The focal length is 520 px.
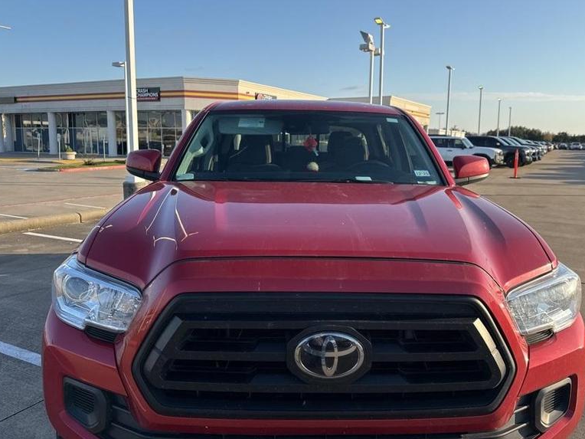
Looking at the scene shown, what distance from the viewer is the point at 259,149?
3.42m

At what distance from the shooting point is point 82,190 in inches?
621

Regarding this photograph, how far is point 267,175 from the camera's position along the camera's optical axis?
3133 millimetres

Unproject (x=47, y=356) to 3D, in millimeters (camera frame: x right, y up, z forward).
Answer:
(-901, -503, 1962)

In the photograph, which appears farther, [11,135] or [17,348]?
[11,135]

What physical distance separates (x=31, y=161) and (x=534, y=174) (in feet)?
96.4

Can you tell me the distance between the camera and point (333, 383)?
1.67m

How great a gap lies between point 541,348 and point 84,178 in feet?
69.2

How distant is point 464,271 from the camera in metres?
1.73

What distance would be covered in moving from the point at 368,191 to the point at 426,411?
1.27 meters

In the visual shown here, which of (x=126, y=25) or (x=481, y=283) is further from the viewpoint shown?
(x=126, y=25)

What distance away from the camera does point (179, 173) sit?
3.24 m

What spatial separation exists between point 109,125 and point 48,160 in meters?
8.13

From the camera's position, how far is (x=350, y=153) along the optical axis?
3.39m

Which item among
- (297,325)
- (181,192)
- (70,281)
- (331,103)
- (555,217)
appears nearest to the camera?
(297,325)

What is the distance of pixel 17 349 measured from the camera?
158 inches

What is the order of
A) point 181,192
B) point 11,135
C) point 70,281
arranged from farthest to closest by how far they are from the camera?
point 11,135 > point 181,192 > point 70,281

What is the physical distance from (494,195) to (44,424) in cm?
1440

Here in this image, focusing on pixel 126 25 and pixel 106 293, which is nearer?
pixel 106 293

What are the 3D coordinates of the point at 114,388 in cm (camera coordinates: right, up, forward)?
(-59, -56, 178)

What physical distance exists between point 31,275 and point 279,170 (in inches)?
166

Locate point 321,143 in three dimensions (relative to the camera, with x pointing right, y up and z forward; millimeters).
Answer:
(193, 507, 3466)

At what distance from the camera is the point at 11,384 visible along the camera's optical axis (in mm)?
3483
